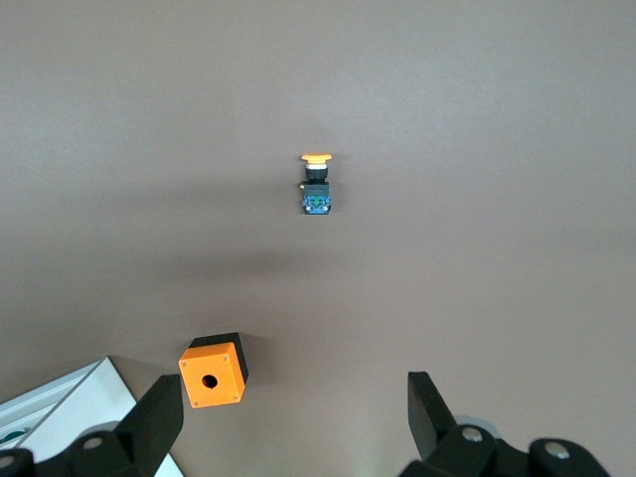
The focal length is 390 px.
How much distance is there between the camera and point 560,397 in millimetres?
593

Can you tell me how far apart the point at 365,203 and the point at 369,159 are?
0.059 meters

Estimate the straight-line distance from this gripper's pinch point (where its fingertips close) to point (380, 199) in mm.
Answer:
391

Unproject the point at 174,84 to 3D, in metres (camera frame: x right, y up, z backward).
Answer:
(-0.189, 0.202, -0.496)

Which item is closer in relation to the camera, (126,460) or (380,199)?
(126,460)

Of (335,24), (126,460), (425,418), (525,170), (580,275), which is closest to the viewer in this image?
(126,460)

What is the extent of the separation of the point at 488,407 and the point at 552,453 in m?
0.587

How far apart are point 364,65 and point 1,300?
24.68 inches

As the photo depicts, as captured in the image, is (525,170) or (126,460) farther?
(525,170)

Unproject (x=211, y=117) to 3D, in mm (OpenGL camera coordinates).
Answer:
(-144, 161, -505)

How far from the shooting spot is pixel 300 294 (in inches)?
22.14

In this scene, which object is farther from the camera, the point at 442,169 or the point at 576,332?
the point at 576,332

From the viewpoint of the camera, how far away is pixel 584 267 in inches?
21.31

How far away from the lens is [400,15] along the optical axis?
0.469 meters

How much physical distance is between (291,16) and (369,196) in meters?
0.246

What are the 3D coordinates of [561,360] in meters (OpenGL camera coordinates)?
(0.367, -0.182, -0.578)

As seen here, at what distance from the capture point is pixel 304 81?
0.491m

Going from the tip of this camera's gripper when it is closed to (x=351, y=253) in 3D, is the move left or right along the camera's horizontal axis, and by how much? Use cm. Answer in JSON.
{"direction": "right", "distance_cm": 5.5}

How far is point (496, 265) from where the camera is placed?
0.544 metres

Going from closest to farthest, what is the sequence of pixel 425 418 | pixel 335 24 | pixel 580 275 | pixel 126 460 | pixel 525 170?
pixel 126 460, pixel 425 418, pixel 335 24, pixel 525 170, pixel 580 275

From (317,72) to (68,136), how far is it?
0.346 metres

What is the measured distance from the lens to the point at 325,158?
49.1 centimetres

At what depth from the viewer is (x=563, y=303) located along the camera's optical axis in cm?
55.5

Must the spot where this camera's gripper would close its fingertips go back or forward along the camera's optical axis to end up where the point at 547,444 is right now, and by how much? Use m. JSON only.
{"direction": "back", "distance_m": 0.065}

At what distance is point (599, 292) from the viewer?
0.549 m

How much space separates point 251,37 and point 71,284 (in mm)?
438

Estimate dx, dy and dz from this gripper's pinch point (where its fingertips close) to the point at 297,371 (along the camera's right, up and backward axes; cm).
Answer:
(-2.4, -14.3, -42.9)
